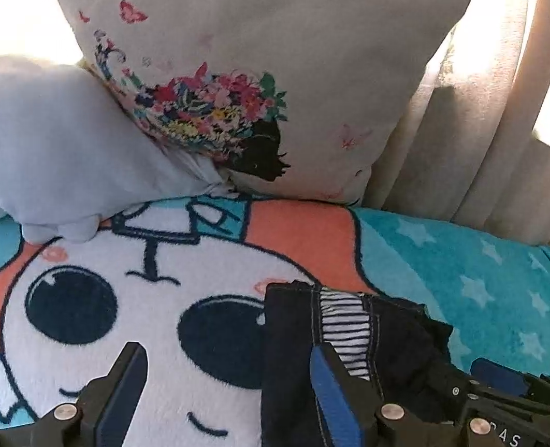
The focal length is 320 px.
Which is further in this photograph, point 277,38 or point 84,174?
point 84,174

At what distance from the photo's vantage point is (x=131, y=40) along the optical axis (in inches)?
8.80

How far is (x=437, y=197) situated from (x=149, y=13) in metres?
0.44

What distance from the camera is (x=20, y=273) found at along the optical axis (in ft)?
0.84

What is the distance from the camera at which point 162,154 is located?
339mm

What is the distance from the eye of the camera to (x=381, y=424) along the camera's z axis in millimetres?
68

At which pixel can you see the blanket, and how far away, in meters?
(491, 289), 0.362 meters

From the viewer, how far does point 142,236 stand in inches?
12.83

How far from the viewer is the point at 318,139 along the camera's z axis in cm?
31.1

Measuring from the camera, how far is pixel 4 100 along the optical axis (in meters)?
0.22

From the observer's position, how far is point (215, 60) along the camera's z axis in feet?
0.78

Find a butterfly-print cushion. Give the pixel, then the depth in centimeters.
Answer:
(258,61), 23.9 centimeters

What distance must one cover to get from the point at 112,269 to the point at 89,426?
0.26 metres

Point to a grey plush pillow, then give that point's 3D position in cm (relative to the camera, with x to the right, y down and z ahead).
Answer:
(25, 144), at (-24.0, -8.8, 23.8)

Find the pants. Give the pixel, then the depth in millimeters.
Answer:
(300, 383), 206 millimeters

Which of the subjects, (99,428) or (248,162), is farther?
(248,162)

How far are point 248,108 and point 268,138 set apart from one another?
0.04m

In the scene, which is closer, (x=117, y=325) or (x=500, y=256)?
(x=117, y=325)

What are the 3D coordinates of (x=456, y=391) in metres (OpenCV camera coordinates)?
(0.116, 0.097, 0.153)

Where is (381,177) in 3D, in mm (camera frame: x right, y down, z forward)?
(149, -65, 427)

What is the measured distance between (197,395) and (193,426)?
0.03 meters
